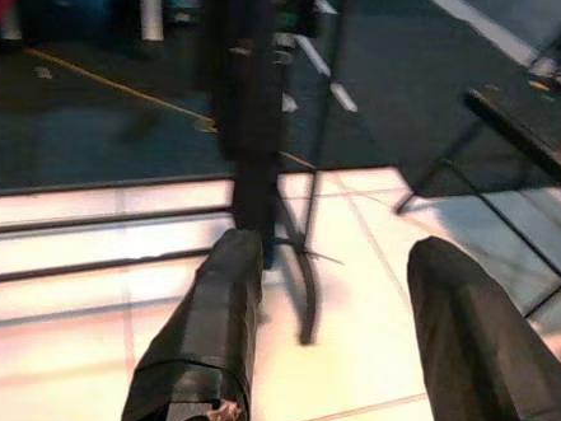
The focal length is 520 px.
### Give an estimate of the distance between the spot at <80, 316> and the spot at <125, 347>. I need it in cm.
10.9

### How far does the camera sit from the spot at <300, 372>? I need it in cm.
92.8

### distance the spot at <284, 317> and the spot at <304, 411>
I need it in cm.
18.8

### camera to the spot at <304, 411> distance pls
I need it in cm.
87.8

